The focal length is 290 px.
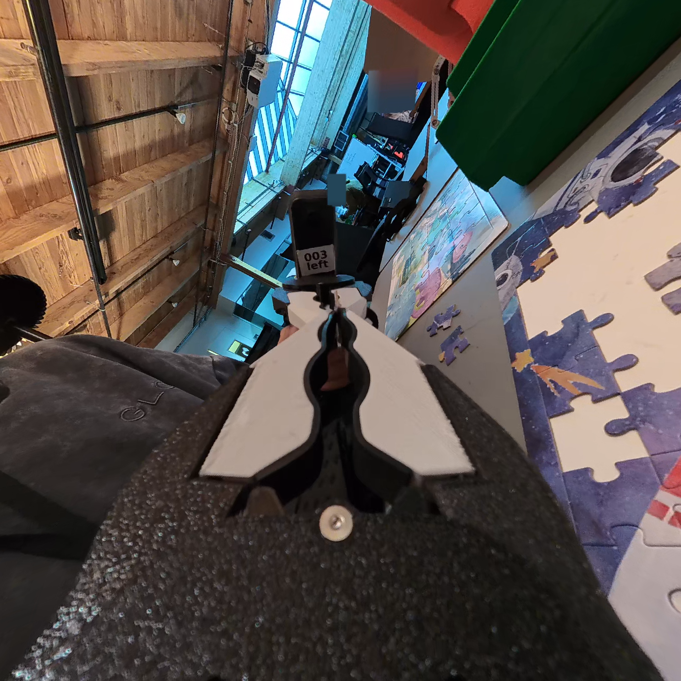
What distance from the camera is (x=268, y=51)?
13.686ft

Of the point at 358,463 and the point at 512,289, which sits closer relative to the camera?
the point at 358,463

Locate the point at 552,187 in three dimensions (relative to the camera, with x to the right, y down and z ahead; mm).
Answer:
(175, -126, 236)

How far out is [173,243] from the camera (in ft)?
15.696

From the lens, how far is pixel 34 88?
227.4 centimetres

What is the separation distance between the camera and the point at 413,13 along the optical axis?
400mm

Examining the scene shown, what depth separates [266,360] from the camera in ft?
0.323

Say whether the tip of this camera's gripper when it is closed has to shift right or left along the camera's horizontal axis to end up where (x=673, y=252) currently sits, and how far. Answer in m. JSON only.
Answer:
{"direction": "right", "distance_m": 0.151}

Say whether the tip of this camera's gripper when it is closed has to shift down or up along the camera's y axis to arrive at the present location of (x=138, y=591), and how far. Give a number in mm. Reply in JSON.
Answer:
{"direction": "down", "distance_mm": 53}

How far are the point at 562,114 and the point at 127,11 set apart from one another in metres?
4.387

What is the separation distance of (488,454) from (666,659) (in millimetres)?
86

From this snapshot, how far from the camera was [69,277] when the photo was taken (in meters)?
3.418

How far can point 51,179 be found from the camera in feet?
8.916

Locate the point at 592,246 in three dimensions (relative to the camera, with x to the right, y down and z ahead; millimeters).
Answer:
(153, -57, 173)

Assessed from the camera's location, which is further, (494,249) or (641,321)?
(494,249)

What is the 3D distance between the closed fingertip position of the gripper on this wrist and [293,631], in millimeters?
126

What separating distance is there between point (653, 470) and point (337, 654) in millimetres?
128

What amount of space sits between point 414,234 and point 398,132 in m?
2.481

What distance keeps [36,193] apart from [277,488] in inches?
159.17

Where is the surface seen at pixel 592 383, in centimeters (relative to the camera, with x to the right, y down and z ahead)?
(11.8, 2.0, 13.4)

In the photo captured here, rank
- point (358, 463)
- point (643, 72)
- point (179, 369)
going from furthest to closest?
point (179, 369), point (643, 72), point (358, 463)

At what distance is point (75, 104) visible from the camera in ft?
8.630

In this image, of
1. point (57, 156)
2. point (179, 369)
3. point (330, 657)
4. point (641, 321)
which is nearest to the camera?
point (330, 657)

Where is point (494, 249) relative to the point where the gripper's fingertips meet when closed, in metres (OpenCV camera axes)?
(0.146, -0.071, 0.117)

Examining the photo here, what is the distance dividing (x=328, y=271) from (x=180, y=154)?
532.4 centimetres

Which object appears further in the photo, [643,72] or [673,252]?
[643,72]

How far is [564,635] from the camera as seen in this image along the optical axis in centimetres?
4.0
